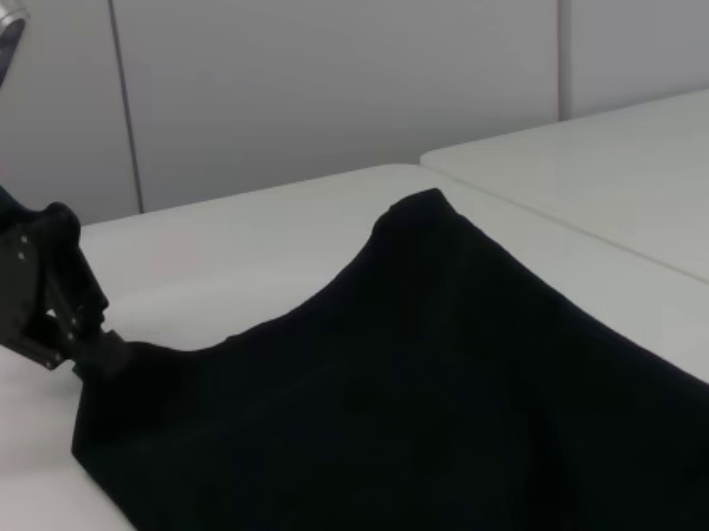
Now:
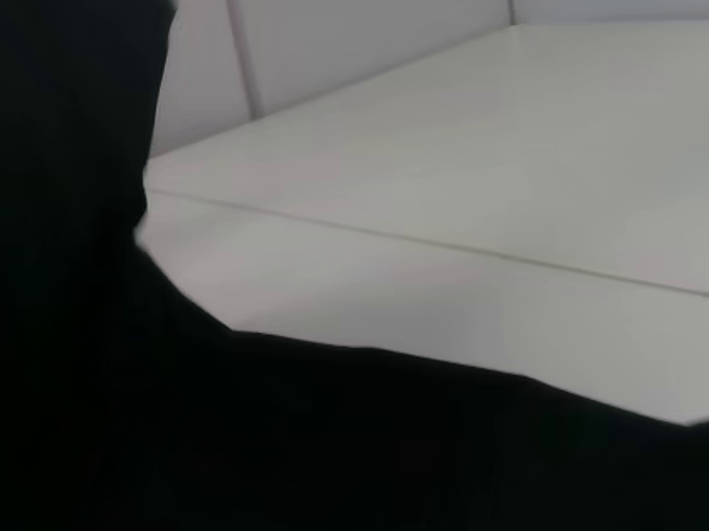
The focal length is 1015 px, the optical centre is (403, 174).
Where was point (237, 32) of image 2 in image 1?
[561, 30]
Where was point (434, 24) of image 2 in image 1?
out of view
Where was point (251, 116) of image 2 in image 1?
[557, 119]
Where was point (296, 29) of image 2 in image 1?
[621, 33]
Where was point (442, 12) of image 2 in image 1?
out of view
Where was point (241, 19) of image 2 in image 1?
[567, 16]
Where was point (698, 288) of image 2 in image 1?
out of view
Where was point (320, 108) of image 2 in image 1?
[632, 118]
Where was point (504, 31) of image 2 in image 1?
out of view
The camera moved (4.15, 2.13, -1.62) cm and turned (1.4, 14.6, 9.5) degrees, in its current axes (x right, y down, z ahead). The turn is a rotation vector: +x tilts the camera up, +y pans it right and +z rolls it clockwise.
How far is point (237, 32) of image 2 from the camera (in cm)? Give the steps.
In image 1: (561, 30)
Lens distortion: small
Corrected for the turn = (561, 30) rotated by (-1.4, -14.6, -9.5) degrees = (278, 53)
Shift in x = 278 - 237 = 41 px
Pixels from centre = 278 - 403 = -125 px
Depth = (focal length × move right - pixels from centre × move ahead) / shift = (1015 × 4.15 - (-125) × (-1.62)) / 41 = (4212.25 - 202.5) / 41 = 4009.75 / 41 = 97.8 cm
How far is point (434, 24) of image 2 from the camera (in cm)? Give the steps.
In image 1: out of view, so can't triangulate
Estimated depth ≈ 116.2 cm
